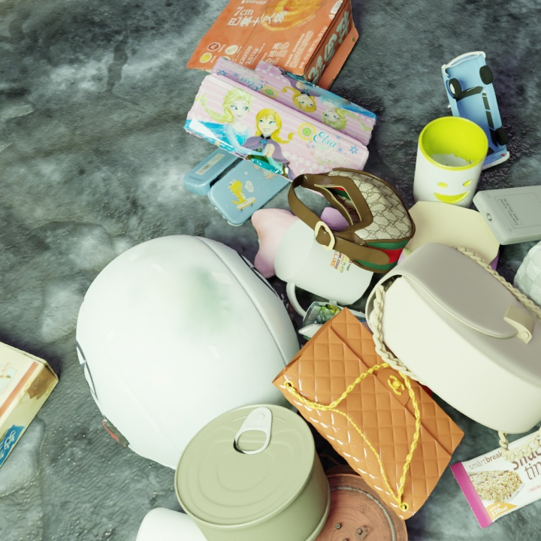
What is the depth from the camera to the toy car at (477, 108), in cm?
90.0
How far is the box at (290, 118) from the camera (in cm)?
89.0
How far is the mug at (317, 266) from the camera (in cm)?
79.7
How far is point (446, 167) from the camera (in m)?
0.825
